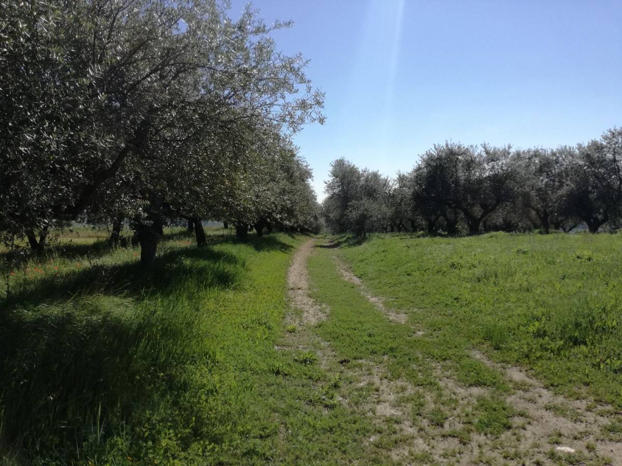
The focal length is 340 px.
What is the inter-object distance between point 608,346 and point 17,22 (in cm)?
1029

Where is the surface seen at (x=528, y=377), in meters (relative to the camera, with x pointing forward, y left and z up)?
(5.68, -3.65, -2.42)

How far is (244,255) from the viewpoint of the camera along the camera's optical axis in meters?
17.8

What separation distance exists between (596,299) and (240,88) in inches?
352

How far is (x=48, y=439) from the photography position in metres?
3.75

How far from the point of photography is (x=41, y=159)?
13.8 ft

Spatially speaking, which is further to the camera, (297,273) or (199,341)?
(297,273)

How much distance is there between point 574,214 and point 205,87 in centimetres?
3999

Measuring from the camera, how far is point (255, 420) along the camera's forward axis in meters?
4.59

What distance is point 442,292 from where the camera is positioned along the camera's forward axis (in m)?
10.7

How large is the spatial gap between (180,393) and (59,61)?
4981 millimetres

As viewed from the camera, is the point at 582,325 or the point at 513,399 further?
the point at 582,325

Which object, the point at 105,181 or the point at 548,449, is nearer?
the point at 548,449

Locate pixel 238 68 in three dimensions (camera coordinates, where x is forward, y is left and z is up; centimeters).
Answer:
(673, 143, 326)

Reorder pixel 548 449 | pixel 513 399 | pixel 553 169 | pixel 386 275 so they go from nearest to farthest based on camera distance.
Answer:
1. pixel 548 449
2. pixel 513 399
3. pixel 386 275
4. pixel 553 169

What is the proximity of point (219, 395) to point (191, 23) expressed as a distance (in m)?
6.45

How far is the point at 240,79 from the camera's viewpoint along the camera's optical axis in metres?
6.76

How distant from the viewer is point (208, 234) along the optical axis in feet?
117

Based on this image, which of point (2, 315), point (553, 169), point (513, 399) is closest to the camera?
point (513, 399)

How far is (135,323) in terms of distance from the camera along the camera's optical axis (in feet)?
20.1

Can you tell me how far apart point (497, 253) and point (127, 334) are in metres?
14.0

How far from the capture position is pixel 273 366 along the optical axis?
6.27 meters

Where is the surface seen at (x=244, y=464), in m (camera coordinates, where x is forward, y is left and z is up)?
(3.81, 0.74, -2.61)
